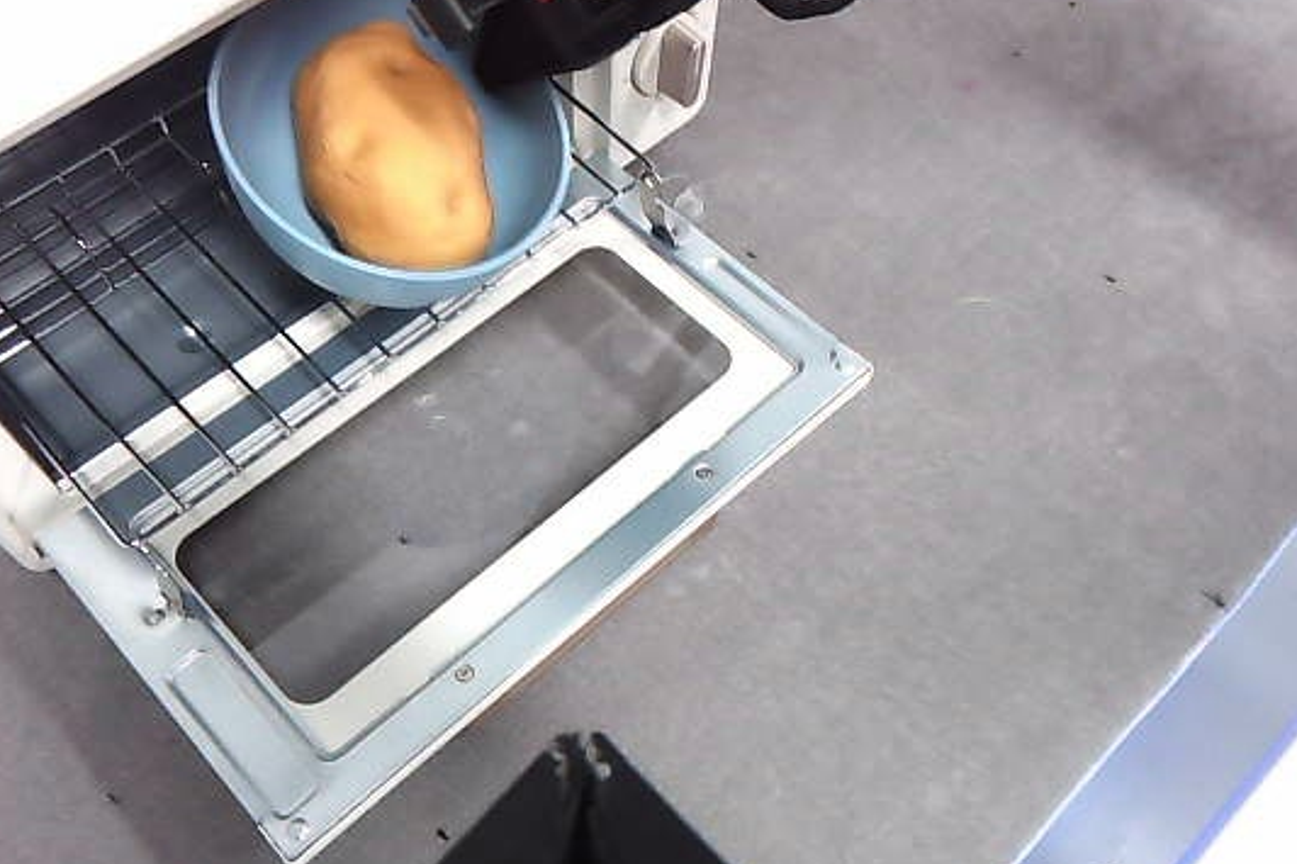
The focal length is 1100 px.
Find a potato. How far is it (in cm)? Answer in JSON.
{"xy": [392, 147], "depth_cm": 38.9}
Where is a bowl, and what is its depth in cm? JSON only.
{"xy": [266, 139], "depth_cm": 41.6}
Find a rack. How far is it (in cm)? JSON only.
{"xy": [100, 295], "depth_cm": 48.6}
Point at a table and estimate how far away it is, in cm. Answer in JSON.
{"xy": [955, 332], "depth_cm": 50.4}
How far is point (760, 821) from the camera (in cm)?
41.0
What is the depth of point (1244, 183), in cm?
53.9
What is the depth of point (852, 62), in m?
0.579
